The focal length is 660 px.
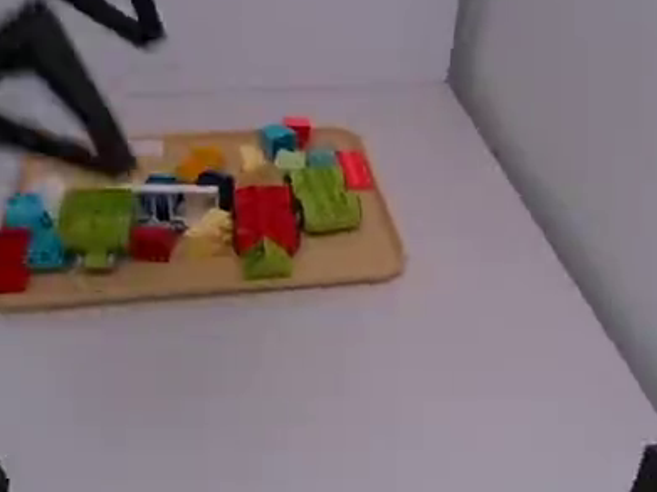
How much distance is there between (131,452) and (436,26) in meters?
0.670

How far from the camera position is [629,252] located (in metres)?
0.573

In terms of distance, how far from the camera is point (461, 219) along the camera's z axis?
0.689 m

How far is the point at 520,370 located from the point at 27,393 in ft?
1.260

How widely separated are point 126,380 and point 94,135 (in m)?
0.314

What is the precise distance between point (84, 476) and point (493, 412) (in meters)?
0.297

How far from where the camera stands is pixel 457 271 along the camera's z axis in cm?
62.5

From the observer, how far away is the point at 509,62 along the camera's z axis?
0.779m

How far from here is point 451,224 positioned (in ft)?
2.234

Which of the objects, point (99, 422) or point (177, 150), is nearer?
point (99, 422)

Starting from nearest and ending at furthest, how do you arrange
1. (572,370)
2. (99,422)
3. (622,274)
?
(99,422) → (572,370) → (622,274)

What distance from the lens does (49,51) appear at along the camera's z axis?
20.9 centimetres

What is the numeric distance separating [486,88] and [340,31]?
0.669ft

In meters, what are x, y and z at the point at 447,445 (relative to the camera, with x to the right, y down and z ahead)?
(0.086, 0.144, 0.476)

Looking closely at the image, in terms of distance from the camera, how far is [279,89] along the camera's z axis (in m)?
0.898

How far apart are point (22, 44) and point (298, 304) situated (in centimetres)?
39.9

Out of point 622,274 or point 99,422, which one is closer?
point 99,422

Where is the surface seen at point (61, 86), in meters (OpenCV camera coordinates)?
(-0.088, -0.053, 0.216)

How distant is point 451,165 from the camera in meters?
0.768

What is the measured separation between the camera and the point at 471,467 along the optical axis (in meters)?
0.462

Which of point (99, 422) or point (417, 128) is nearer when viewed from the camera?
point (99, 422)

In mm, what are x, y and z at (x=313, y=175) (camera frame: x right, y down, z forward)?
(-16, -73, 687)

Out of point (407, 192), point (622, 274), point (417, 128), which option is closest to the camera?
point (622, 274)
